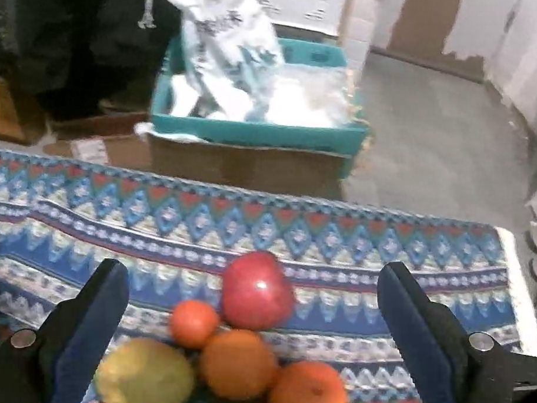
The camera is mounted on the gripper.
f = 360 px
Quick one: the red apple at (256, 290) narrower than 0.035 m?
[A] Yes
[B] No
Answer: [B]
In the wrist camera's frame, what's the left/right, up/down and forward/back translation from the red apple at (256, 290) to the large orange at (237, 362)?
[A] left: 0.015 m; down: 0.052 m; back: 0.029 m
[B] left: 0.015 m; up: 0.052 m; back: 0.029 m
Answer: [A]
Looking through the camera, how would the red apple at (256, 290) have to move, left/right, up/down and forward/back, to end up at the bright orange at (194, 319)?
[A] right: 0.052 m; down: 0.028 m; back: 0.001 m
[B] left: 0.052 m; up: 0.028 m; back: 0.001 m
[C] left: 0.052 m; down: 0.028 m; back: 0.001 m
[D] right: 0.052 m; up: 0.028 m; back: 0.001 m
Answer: [C]
